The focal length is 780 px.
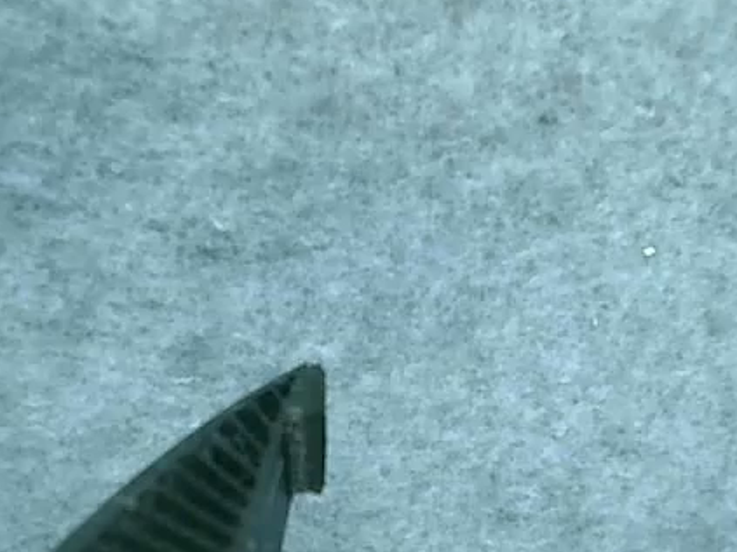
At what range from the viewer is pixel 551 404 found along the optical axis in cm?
15.9

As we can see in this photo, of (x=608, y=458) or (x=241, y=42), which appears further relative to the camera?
(x=608, y=458)

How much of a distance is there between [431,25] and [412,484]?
90mm

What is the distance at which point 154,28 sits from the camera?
137mm

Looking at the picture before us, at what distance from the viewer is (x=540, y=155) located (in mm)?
148

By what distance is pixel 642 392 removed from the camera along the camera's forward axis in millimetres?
160

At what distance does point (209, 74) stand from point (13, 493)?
87 mm

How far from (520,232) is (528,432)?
0.135 ft

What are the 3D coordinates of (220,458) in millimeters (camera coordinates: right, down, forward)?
(-20, 24, 105)

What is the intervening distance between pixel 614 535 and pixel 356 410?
61 mm

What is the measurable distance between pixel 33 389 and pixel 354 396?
0.197 feet

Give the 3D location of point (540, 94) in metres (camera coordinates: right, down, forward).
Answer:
(0.032, -0.034, 0.146)

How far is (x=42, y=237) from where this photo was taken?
0.469 feet

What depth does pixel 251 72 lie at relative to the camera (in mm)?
140

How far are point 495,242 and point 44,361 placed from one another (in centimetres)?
8.7

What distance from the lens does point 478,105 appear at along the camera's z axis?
0.145 m

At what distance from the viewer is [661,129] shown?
0.490 ft

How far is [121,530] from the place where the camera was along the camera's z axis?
90 millimetres

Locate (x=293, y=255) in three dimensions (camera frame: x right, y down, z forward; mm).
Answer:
(-14, -4, 148)
